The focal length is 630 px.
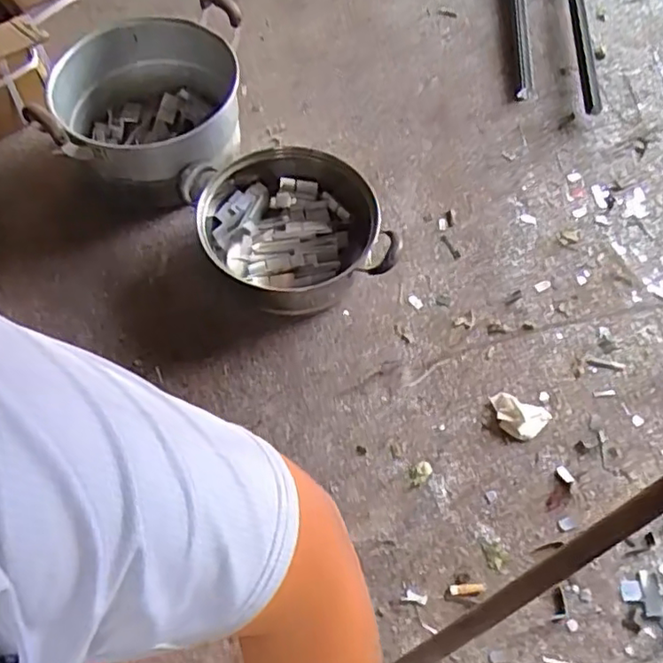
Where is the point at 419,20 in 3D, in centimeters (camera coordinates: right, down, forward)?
(19.3, -67.9, 138.1)

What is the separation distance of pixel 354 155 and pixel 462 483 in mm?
601

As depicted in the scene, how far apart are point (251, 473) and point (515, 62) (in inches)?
48.30

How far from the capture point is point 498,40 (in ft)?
4.312

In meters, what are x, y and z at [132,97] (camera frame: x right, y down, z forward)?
(-0.381, -0.447, 1.210)

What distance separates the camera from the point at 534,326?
98.6 centimetres

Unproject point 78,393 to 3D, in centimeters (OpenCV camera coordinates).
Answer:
(-8.1, 2.0, 20.1)

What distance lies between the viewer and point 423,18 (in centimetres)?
138.3

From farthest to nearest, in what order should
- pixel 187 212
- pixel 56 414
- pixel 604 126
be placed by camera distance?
pixel 604 126 > pixel 187 212 > pixel 56 414

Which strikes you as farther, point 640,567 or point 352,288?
point 352,288

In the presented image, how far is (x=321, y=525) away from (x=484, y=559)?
541 mm

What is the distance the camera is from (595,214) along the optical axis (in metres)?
1.091

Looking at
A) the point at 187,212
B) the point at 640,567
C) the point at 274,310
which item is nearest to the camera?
the point at 640,567

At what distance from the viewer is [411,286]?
101.6 centimetres

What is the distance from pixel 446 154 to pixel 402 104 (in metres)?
0.145

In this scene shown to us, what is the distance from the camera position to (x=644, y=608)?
790mm

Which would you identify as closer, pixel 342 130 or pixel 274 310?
pixel 274 310

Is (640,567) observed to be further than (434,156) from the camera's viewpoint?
No

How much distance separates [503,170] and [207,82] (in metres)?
0.570

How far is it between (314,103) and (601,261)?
627 millimetres

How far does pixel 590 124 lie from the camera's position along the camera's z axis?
1189mm

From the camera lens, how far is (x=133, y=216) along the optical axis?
1.113 meters

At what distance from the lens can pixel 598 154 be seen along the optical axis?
1157 millimetres
